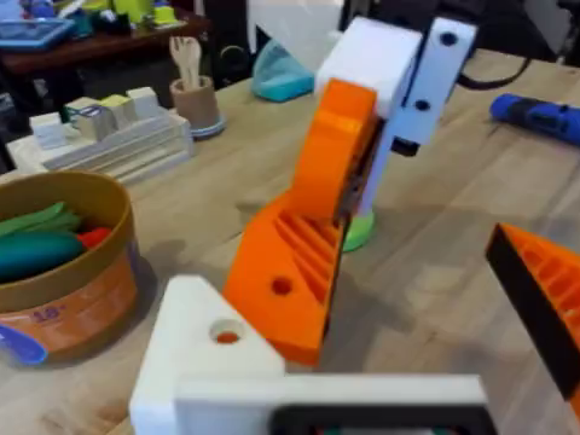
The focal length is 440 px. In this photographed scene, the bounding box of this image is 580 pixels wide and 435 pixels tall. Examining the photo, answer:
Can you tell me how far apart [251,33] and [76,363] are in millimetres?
276

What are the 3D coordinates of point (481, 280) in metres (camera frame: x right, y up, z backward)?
(0.171, -0.057, -0.397)

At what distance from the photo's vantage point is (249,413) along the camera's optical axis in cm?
8.6

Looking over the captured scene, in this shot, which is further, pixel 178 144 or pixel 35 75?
pixel 35 75

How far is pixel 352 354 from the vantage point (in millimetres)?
337

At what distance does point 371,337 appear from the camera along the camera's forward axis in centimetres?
34.9

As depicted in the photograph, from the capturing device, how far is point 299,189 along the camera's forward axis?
0.501ft

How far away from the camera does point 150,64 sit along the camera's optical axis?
3.366m

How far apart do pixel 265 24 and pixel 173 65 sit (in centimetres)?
336.1

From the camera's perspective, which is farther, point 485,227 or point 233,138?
point 233,138

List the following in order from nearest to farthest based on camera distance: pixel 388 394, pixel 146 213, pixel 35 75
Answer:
pixel 388 394 < pixel 146 213 < pixel 35 75

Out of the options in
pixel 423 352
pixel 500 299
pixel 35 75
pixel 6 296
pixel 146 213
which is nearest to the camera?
pixel 6 296

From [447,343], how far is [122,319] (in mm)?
255

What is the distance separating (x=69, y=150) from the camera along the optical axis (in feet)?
1.626

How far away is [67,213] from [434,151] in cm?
44.1

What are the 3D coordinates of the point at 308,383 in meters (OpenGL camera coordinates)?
(0.004, -0.033, -0.087)

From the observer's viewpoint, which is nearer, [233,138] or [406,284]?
[406,284]

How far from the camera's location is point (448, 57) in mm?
198

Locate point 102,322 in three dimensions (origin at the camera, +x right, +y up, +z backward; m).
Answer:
(-0.139, -0.077, -0.322)

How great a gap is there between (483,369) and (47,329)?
312 mm

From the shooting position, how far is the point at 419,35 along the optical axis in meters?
0.189

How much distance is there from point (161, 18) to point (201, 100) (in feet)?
3.632

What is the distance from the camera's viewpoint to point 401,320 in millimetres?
362
